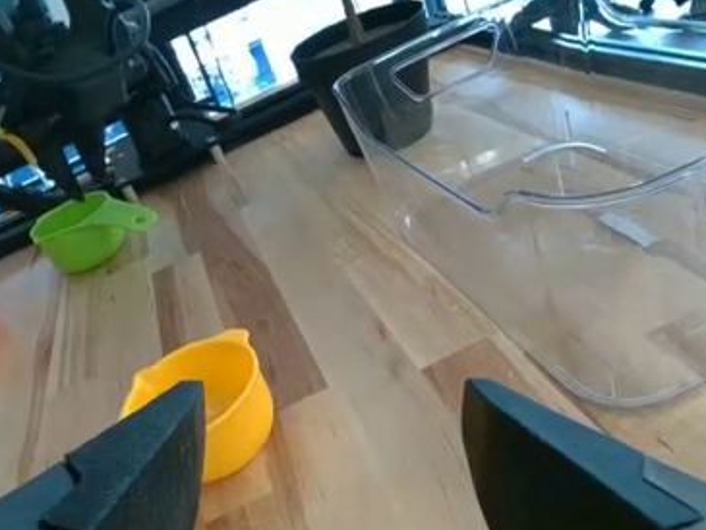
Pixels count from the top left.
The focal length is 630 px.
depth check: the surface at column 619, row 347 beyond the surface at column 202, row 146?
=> No
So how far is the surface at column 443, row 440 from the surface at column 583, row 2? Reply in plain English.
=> Best guess: 18 inches.
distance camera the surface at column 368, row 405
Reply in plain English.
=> Around 12 inches.
